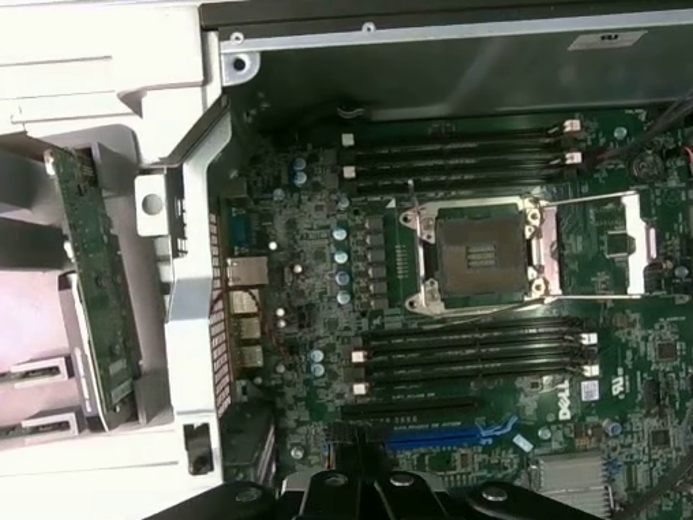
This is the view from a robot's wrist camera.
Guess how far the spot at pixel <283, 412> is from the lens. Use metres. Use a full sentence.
From where the picture was taken, the spot at pixel <283, 412> is about 0.351 m away.
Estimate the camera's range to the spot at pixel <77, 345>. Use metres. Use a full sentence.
The spot at pixel <77, 345> is at a depth of 0.286 m.
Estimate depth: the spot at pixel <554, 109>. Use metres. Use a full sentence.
Measured from the camera, the spot at pixel <554, 109> is 0.355 m away.
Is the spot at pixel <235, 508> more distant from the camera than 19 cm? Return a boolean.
false
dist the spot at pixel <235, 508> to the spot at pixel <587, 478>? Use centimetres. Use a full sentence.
The distance of the spot at pixel <235, 508> from the spot at pixel <587, 478> is about 32.9 cm.
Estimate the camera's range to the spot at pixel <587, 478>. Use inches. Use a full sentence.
Seen from the camera, the spot at pixel <587, 478> lies at a depth of 13.8 in.
